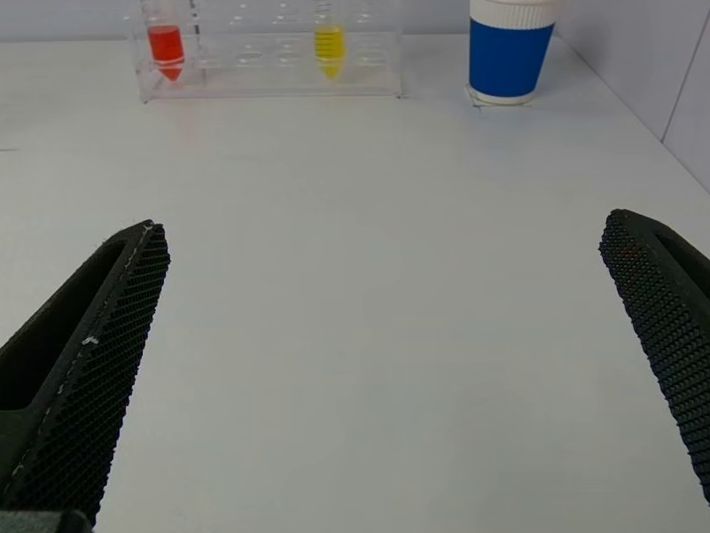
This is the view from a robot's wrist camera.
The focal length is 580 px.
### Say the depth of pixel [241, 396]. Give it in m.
~0.262 metres

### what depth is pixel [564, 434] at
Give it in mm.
~247 millimetres

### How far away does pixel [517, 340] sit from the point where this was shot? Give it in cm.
~29.0 centimetres

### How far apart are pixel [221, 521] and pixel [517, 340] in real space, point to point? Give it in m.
~0.161 metres

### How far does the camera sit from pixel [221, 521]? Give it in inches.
~8.6 inches

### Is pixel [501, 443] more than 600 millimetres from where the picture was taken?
No

